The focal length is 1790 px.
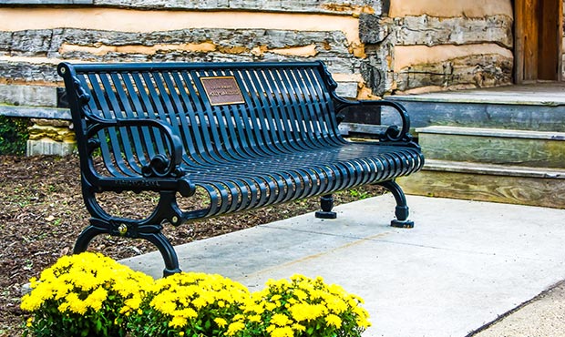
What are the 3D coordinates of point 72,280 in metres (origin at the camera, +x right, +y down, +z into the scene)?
(-0.75, 0.40, 6.41)

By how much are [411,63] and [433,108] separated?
0.90 m

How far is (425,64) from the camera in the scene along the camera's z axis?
1572 centimetres

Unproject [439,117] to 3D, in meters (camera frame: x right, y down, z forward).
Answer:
(1.27, -0.41, 14.45)

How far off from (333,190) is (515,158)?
390 cm

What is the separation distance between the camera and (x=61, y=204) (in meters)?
12.6

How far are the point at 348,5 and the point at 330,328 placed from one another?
916cm

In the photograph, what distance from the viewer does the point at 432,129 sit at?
13.9m

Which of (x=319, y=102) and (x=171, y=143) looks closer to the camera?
(x=171, y=143)

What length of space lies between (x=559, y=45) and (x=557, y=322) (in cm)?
1485

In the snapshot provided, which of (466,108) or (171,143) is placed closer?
(171,143)

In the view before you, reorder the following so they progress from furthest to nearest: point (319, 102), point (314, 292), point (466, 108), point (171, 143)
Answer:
1. point (466, 108)
2. point (319, 102)
3. point (171, 143)
4. point (314, 292)

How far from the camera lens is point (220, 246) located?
10.3 meters

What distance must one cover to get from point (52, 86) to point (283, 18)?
107 inches

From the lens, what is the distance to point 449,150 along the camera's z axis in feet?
45.1

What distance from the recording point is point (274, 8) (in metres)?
15.4

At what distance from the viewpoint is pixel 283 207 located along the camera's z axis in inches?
509

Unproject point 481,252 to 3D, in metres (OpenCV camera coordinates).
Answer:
(1.12, 0.47, 10.06)

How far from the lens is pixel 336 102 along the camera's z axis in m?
12.0

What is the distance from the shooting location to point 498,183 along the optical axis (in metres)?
13.0

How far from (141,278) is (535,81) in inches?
590

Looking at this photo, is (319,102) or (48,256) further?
(319,102)

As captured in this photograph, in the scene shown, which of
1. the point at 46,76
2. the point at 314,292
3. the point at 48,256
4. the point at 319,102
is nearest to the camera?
the point at 314,292
